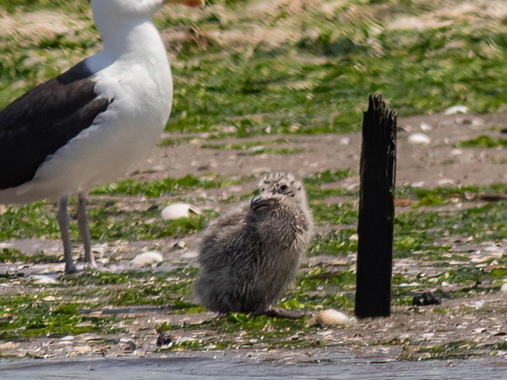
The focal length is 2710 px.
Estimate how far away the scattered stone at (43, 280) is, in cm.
1364.1
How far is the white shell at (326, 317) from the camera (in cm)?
1073.4
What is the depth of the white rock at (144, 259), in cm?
1432.0
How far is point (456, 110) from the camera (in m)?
21.64
